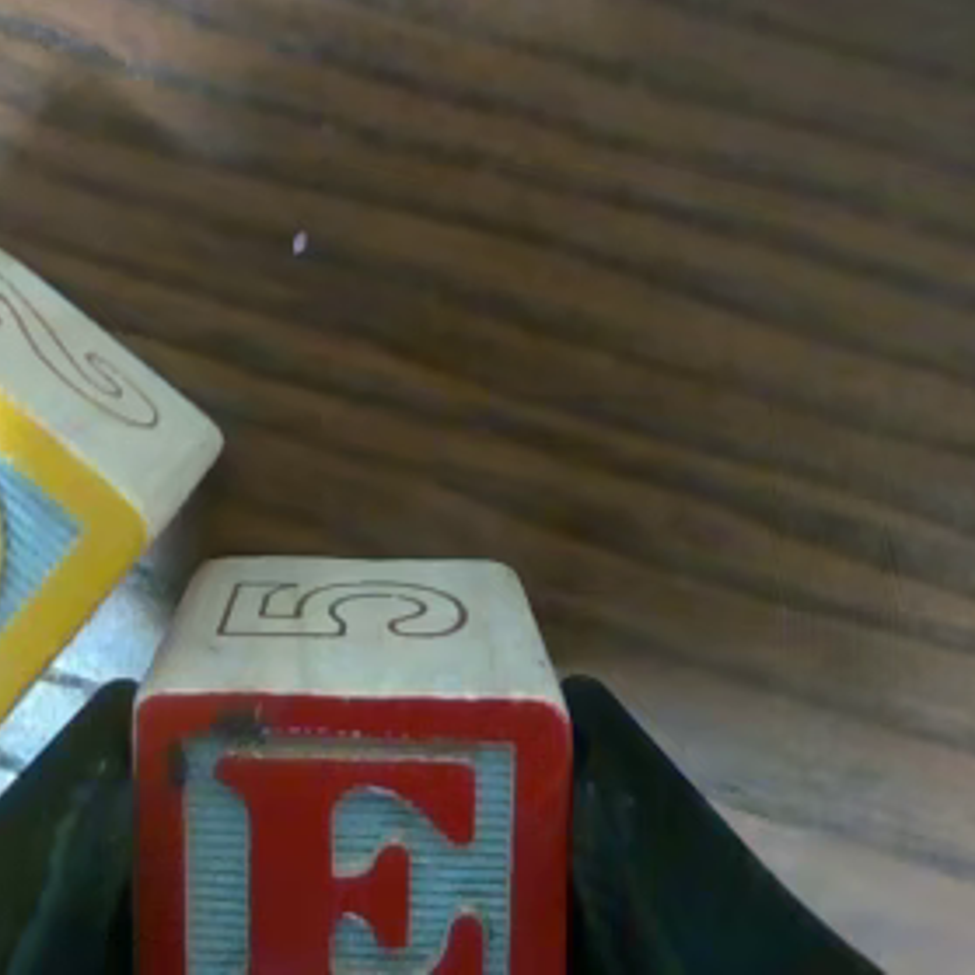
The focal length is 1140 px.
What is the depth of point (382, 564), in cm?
10.4
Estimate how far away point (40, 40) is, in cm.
10.3
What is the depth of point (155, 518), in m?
0.077
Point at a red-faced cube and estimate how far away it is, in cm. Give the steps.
Pixel: (347, 707)
Edge pixels: (138, 765), (567, 765)
Size in the image = 567 - 138 = 429 px
Actual size: about 2.9 cm
Distance from the camera = focal length * actual size / size in the image = 1140 * 2.9 / 429 = 7.7 cm
